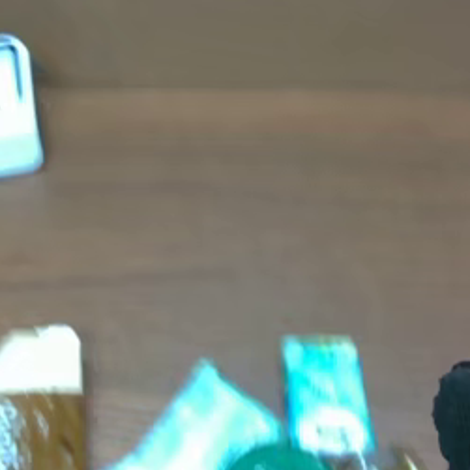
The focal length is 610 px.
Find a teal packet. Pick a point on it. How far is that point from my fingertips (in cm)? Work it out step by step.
Where the fingertips would meet: pixel (147, 390), depth ≈ 9.5 cm
Teal packet: pixel (330, 429), depth ≈ 37.0 cm
Forward = object depth - fingertip depth = 37.0 - 9.5 = 27.5 cm
Right of the fingertips ≈ 11.2 cm
Down from the fingertips ≈ 12.6 cm
Total distance = √(forward² + right² + down²) = √(27.5² + 11.2² + 12.6²) = 32.3 cm
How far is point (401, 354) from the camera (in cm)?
43.2
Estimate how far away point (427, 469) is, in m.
0.375
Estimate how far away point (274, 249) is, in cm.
51.4
